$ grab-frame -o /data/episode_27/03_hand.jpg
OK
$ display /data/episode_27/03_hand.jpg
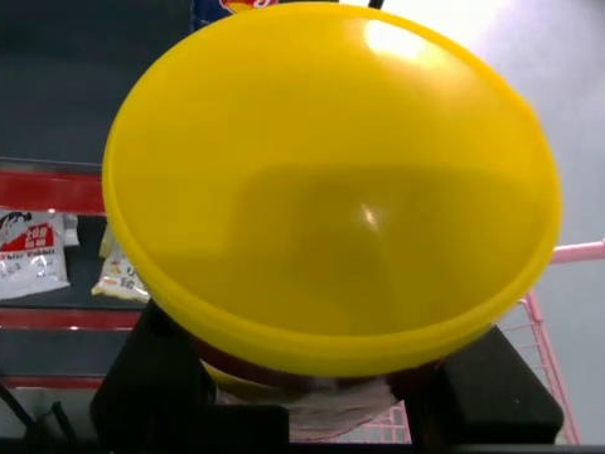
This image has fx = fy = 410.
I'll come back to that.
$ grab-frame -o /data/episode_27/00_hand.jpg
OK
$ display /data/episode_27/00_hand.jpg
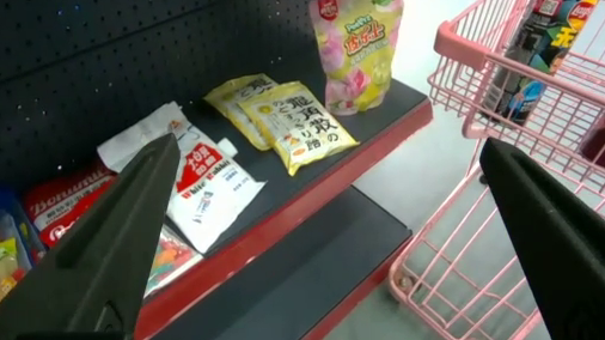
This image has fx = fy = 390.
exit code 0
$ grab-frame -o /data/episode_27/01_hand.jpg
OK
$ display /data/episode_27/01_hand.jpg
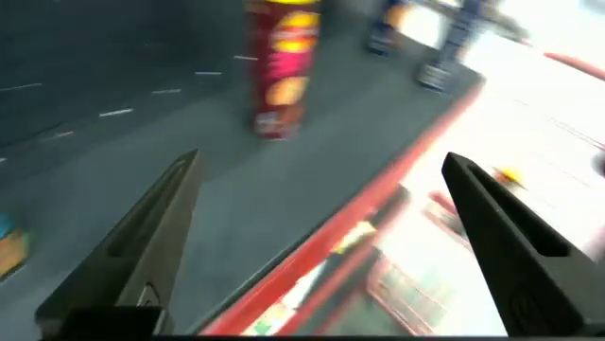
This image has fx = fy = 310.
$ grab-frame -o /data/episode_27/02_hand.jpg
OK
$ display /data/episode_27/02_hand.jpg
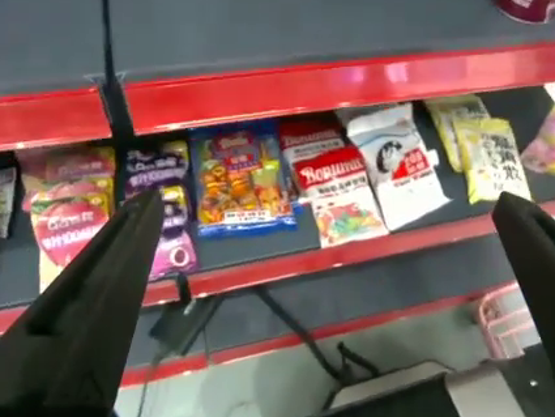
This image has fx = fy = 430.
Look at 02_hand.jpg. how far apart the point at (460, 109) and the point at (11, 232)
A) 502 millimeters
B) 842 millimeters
B)
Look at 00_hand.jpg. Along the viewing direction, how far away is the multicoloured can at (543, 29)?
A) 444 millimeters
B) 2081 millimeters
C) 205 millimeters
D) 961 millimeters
A)
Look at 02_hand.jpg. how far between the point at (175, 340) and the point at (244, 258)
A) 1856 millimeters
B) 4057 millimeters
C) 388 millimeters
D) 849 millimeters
C)
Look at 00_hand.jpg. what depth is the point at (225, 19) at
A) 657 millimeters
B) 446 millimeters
A)
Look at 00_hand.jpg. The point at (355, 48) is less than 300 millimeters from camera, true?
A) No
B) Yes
A)
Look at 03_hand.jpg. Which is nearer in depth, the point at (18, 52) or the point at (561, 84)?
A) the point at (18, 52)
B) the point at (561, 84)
A)
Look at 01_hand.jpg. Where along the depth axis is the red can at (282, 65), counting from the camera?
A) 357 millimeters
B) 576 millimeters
A)
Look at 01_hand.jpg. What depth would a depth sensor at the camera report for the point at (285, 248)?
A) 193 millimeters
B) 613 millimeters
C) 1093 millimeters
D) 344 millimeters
D)
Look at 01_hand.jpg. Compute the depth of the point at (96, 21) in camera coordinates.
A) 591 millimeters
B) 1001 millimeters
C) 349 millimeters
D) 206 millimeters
C)
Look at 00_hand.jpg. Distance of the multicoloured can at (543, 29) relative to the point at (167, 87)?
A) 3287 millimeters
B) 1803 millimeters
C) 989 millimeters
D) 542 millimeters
D)
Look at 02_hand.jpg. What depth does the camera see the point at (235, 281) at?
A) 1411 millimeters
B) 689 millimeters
B)
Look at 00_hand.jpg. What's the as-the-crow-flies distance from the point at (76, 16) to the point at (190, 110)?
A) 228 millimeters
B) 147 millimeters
A)
